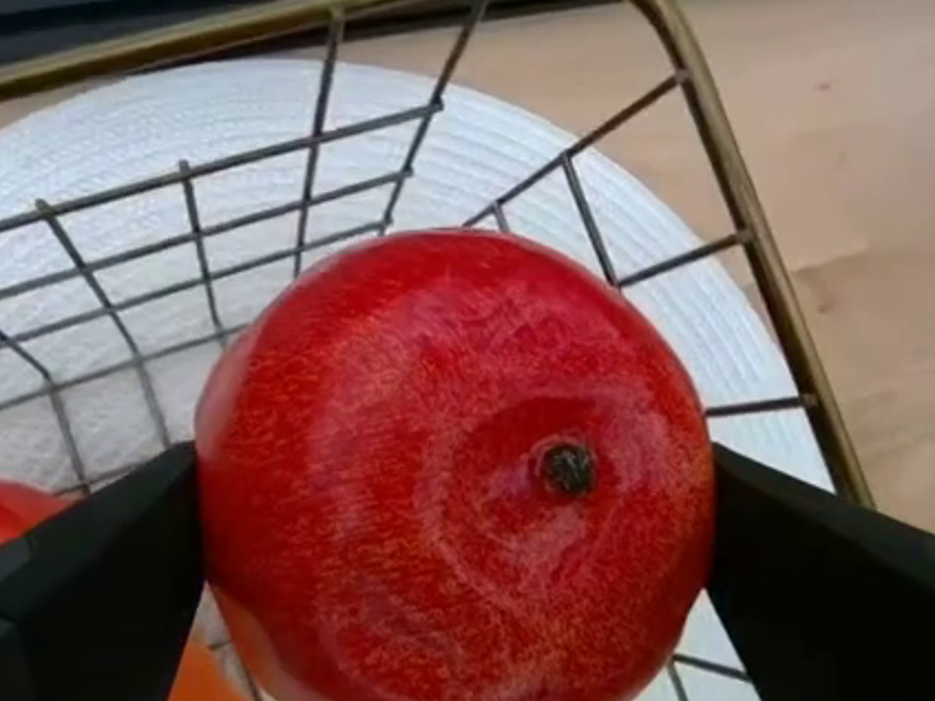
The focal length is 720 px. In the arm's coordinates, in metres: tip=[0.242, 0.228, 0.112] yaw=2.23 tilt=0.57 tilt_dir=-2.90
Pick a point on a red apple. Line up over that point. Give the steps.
Red apple: pixel (454, 485)
Going straight down, the gripper lands at: (445, 483)
Offset right in the image: about -0.009 m
Offset up in the image: about 0.000 m
Image right, in the arm's axes = (cos(yaw), sin(yaw)) = (cos(2.23), sin(2.23)) = (-0.612, 0.790)
Image up, in the arm's axes = (-sin(yaw), cos(yaw)) = (-0.790, -0.612)
Move = offset right * image right + offset up * image up = -0.009 * (-0.612, 0.790) + 0.000 * (-0.790, -0.612) = (0.006, -0.007) m
New position = tip + move = (0.242, 0.228) + (0.006, -0.007) = (0.248, 0.221) m
Distance to move = sqrt(0.006^2 + (-0.007)^2) = 0.009 m
Lined up before moving (within 0.02 m)? 0.009 < 0.02, so yes
